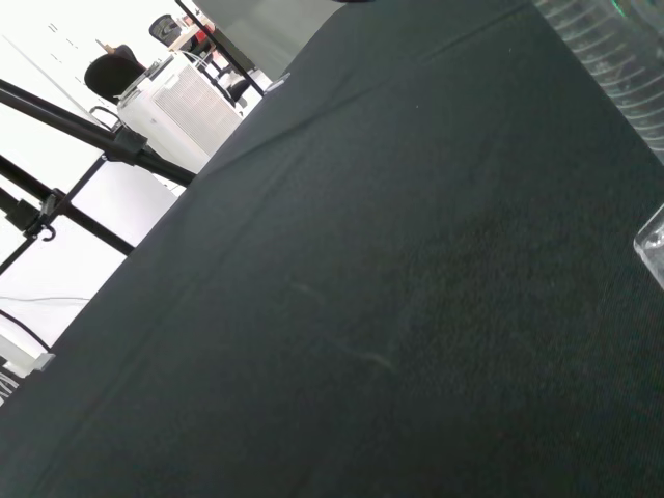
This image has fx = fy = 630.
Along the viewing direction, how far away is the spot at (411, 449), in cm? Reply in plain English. It's 19.3cm away.
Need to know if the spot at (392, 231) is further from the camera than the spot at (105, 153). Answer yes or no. no
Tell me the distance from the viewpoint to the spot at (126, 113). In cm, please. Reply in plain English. I'd say 288.8cm.
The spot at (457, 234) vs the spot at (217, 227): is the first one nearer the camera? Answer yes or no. yes
